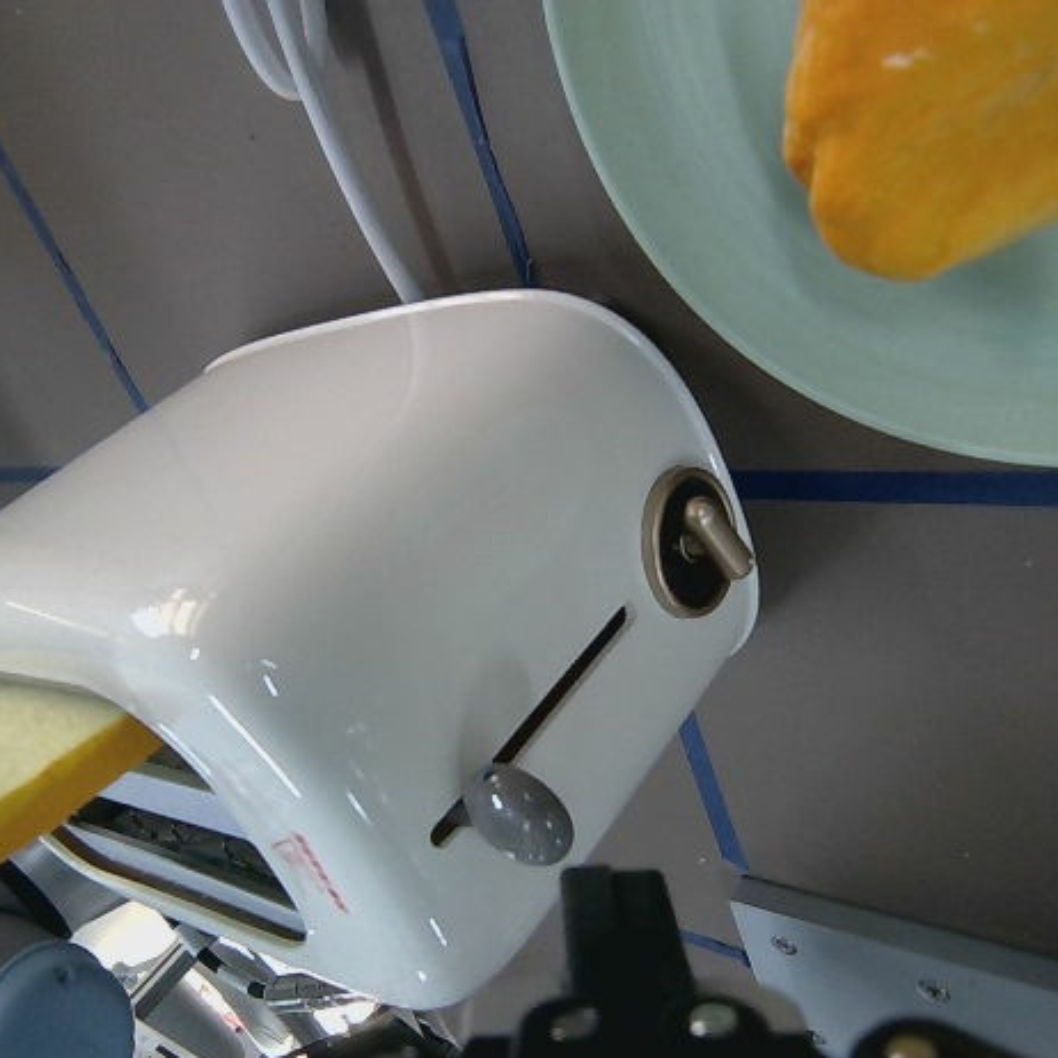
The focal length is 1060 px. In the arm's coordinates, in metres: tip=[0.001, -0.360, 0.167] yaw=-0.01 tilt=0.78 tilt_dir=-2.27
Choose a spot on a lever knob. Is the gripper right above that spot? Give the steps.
Lever knob: at (518, 811)
Spot straight below the gripper: (931, 420)
Offset right in the image ~ -0.041 m
Offset up in the image ~ -0.035 m
Image right, in the arm's axes = (cos(yaw), sin(yaw)) = (cos(-0.01), sin(-0.01)) = (1.000, -0.010)
Image up, in the arm's axes = (-sin(yaw), cos(yaw)) = (0.010, 1.000)
Move = offset right * image right + offset up * image up = -0.041 * (1.000, -0.010) + (-0.035) * (0.010, 1.000) = (-0.041, -0.035) m
New position = tip + move = (0.001, -0.360) + (-0.041, -0.035) = (-0.040, -0.395) m
Distance to move = sqrt((-0.041)**2 + (-0.035)**2) = 0.054 m
Lined up (within 0.02 m)? 0.054 >= 0.02, so no
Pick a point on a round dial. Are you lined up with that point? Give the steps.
Round dial: at (701, 548)
Spot straight below the gripper: (931, 420)
Offset right in the image ~ -0.046 m
Offset up in the image ~ -0.037 m
Image right, in the arm's axes = (cos(yaw), sin(yaw)) = (cos(-0.01), sin(-0.01)) = (1.000, -0.010)
Image up, in the arm's axes = (-sin(yaw), cos(yaw)) = (0.010, 1.000)
Move = offset right * image right + offset up * image up = -0.046 * (1.000, -0.010) + (-0.037) * (0.010, 1.000) = (-0.046, -0.037) m
New position = tip + move = (0.001, -0.360) + (-0.046, -0.037) = (-0.045, -0.397) m
Distance to move = sqrt((-0.046)**2 + (-0.037)**2) = 0.059 m
Lined up (within 0.02 m)? 0.059 >= 0.02, so no
